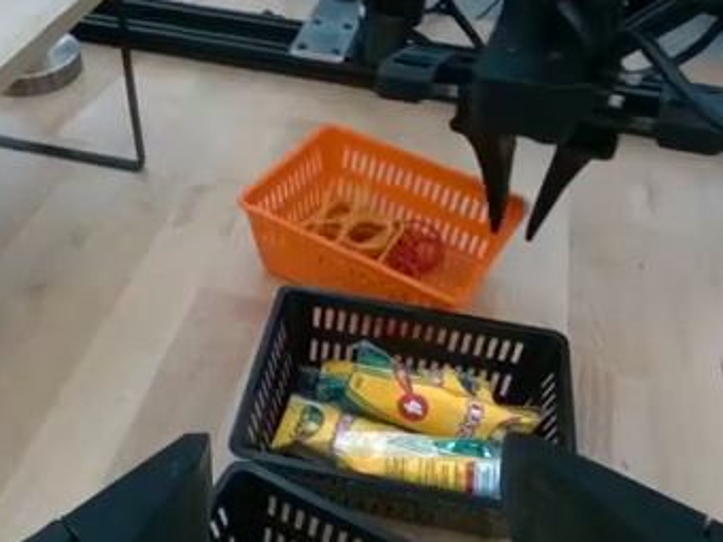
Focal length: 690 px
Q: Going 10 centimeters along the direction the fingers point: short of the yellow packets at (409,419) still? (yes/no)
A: yes
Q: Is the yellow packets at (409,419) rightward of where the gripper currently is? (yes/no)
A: yes
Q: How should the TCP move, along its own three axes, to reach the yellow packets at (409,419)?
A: 4.8 centimeters right, 9.9 centimeters down and 21.0 centimeters forward
